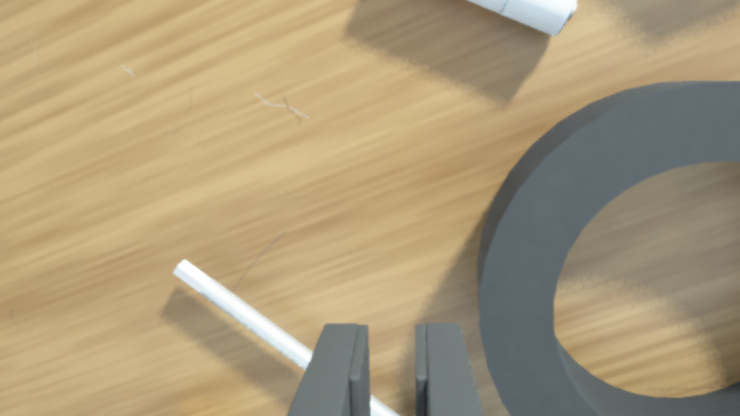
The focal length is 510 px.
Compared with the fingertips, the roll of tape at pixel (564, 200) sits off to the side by 0.041m right.
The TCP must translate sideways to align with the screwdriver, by 0.030m left.
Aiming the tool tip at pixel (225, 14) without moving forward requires 0.050m left and 0.078m up.
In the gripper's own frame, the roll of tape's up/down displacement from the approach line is 0.034m up.
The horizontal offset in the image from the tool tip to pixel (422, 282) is 0.007m right.
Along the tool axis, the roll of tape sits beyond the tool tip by 0.018m.
